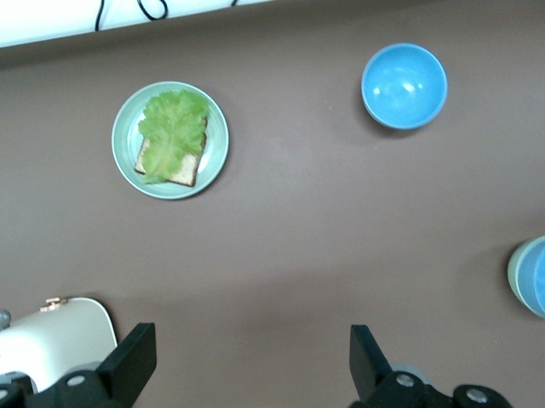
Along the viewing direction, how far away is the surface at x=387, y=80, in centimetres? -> 56.4 centimeters
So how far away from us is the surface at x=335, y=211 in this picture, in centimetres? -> 57.4 centimeters
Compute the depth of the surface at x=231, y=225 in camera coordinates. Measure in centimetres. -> 57.7 centimeters
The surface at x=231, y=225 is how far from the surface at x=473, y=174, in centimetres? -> 43.0 centimeters
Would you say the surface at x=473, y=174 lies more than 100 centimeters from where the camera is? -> no
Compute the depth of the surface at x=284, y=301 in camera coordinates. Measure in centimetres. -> 57.4 centimeters
